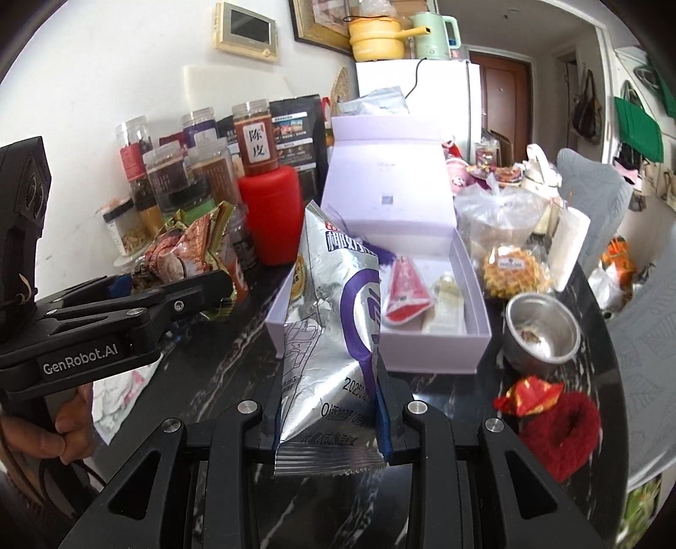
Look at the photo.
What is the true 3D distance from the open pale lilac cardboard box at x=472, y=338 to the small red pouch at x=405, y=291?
The distance is about 0.128 m.
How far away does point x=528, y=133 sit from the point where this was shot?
Approximately 2.337 m.
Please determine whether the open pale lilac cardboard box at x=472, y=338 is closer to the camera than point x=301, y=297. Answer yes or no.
No
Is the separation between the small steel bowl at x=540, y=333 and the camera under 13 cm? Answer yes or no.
No
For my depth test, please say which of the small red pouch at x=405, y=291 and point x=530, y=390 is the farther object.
The small red pouch at x=405, y=291 sits farther back.
